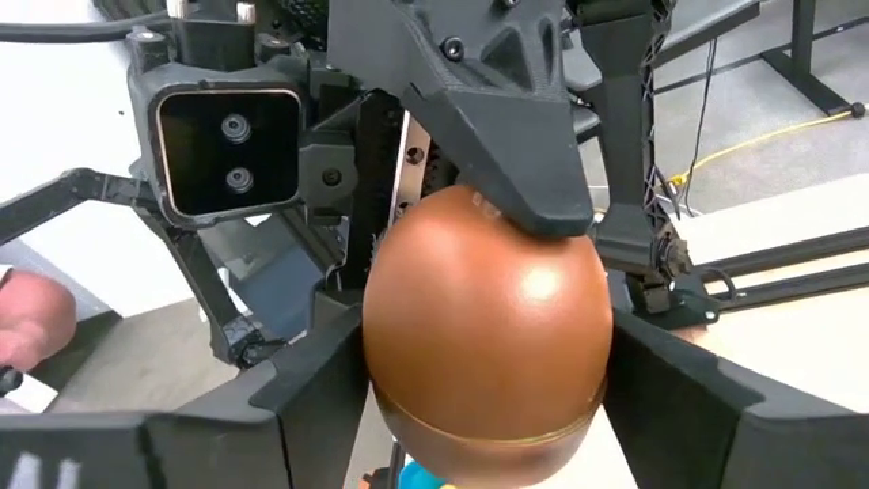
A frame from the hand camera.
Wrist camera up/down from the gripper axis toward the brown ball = Up
